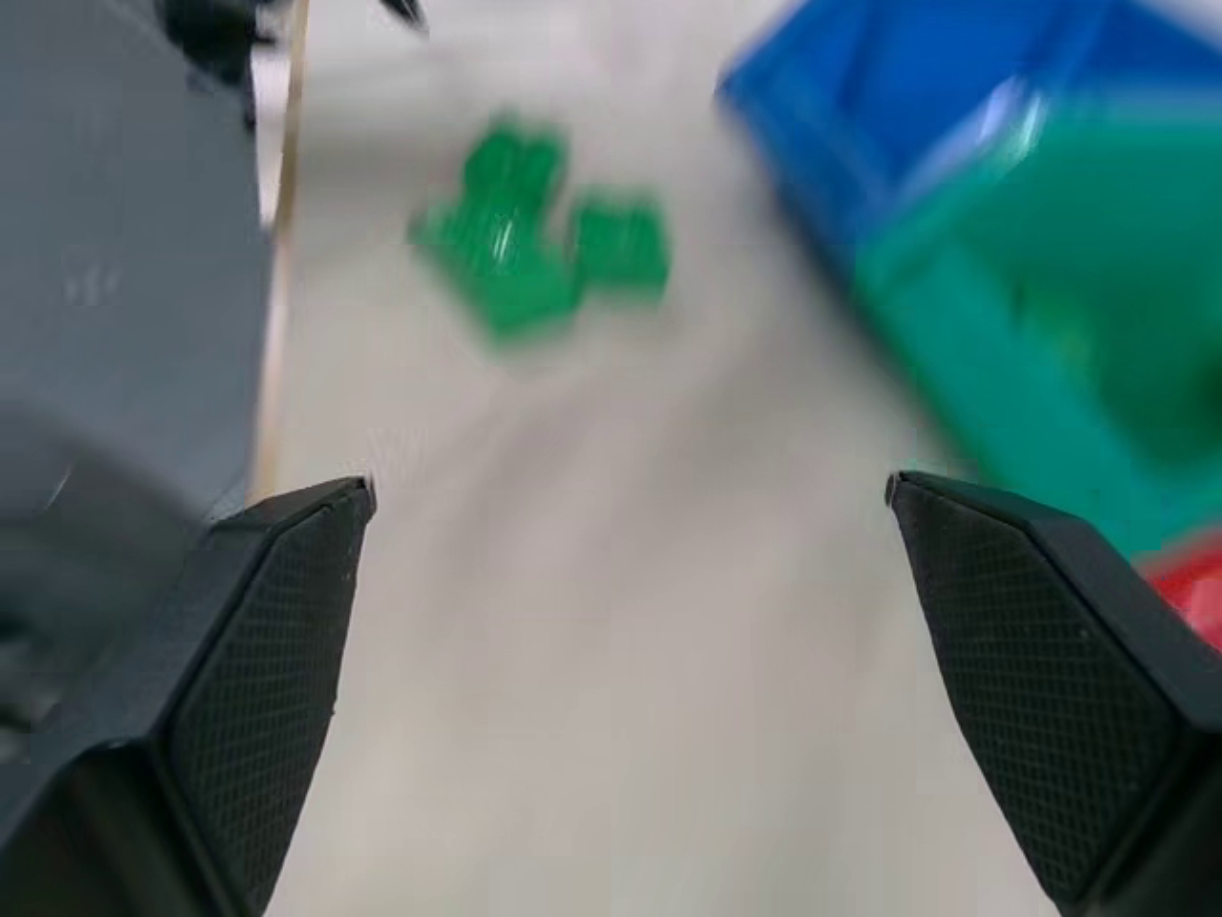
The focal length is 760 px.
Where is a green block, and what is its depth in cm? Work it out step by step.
Pixel: (617, 234)
Endpoints: (570, 238), (667, 247)
Size in pixels = sqrt((667 - 570)**2 + (247 - 238)**2) = 97 px
Physical size ~ 3.3 cm
Depth = focal length * physical size / size in pixels = 760 * 3.3 / 97 = 25.9 cm
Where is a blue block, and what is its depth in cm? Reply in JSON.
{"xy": [867, 100], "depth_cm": 31.6}
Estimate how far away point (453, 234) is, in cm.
25.0
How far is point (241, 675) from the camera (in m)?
0.064
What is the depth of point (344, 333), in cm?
23.5
